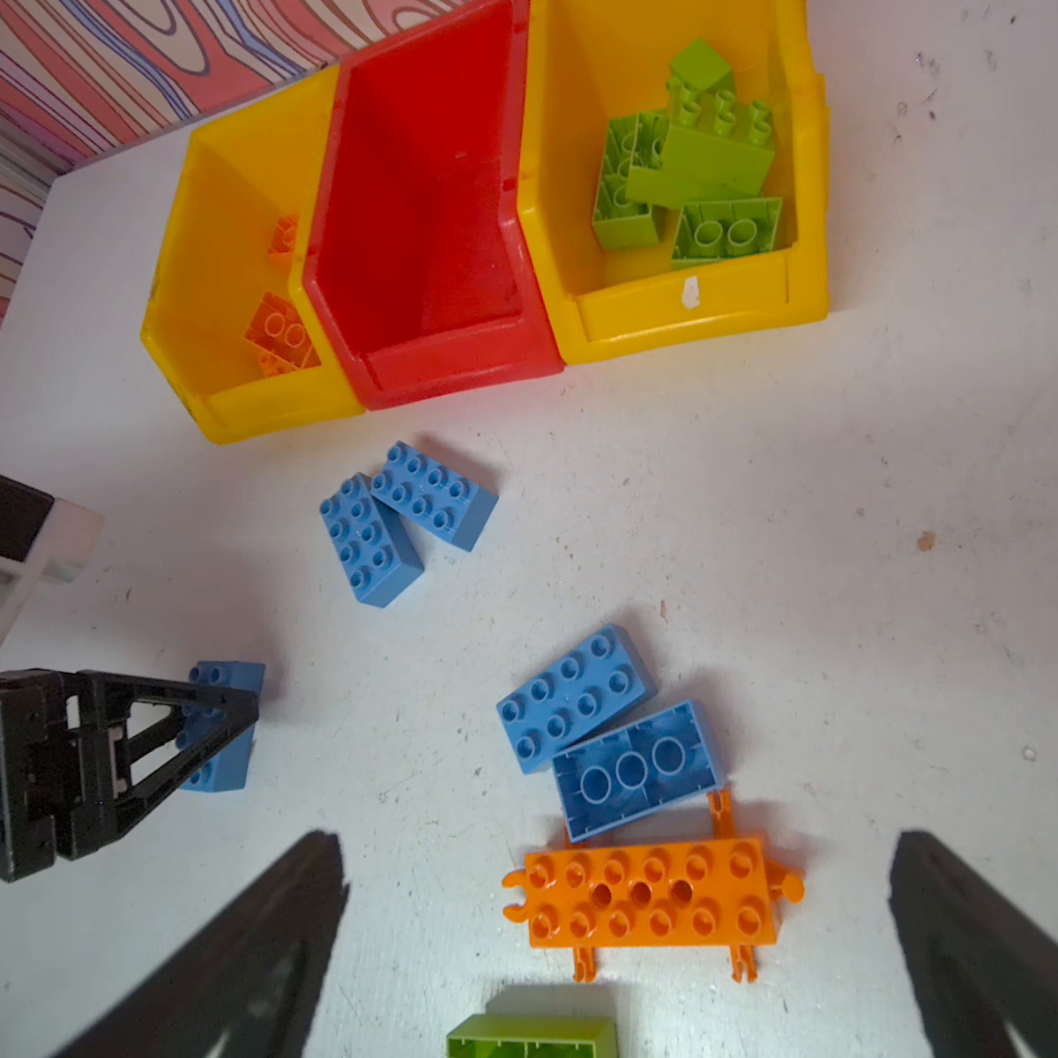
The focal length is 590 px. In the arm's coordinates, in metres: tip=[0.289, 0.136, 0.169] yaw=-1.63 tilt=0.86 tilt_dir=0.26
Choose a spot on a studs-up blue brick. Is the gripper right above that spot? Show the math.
Studs-up blue brick: pixel (599, 681)
Spot straight below the gripper: (757, 799)
Error right in the image ≈ -0.061 m
Error up in the image ≈ 0.042 m
Image right, in the arm's axes = (cos(yaw), sin(yaw)) = (cos(-1.63), sin(-1.63)) = (-0.059, -0.998)
Image up, in the arm's axes = (-sin(yaw), cos(yaw)) = (0.998, -0.059)
Move = error right * image right + error up * image up = -0.061 * (-0.059, -0.998) + 0.042 * (0.998, -0.059) = (0.046, 0.058) m
Target = tip + move = (0.289, 0.136) + (0.046, 0.058) = (0.335, 0.194) m
Distance to move = sqrt(0.046^2 + 0.058^2) = 0.074 m
Lined up (within 0.02 m)? 0.074 >= 0.02, so no
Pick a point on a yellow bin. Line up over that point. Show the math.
Yellow bin: pixel (604, 46)
Spot straight below the gripper: (757, 799)
Error right in the image ≈ -0.050 m
Error up in the image ≈ 0.347 m
Image right, in the arm's axes = (cos(yaw), sin(yaw)) = (cos(-1.63), sin(-1.63)) = (-0.059, -0.998)
Image up, in the arm's axes = (-sin(yaw), cos(yaw)) = (0.998, -0.059)
Move = error right * image right + error up * image up = -0.050 * (-0.059, -0.998) + 0.347 * (0.998, -0.059) = (0.349, 0.029) m
Target = tip + move = (0.289, 0.136) + (0.349, 0.029) = (0.638, 0.165) m
Distance to move = sqrt(0.349^2 + 0.029^2) = 0.350 m
Already lined up (within 0.02 m)? 0.350 >= 0.02, so no
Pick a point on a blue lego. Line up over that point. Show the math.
Blue lego: pixel (422, 490)
Spot straight below the gripper: (757, 799)
Error right in the image ≈ -0.161 m
Error up in the image ≈ 0.136 m
Image right, in the arm's axes = (cos(yaw), sin(yaw)) = (cos(-1.63), sin(-1.63)) = (-0.059, -0.998)
Image up, in the arm's axes = (-sin(yaw), cos(yaw)) = (0.998, -0.059)
Move = error right * image right + error up * image up = -0.161 * (-0.059, -0.998) + 0.136 * (0.998, -0.059) = (0.145, 0.153) m
Target = tip + move = (0.289, 0.136) + (0.145, 0.153) = (0.434, 0.289) m
Distance to move = sqrt(0.145^2 + 0.153^2) = 0.211 m
Already lined up (within 0.02 m)? 0.211 >= 0.02, so no
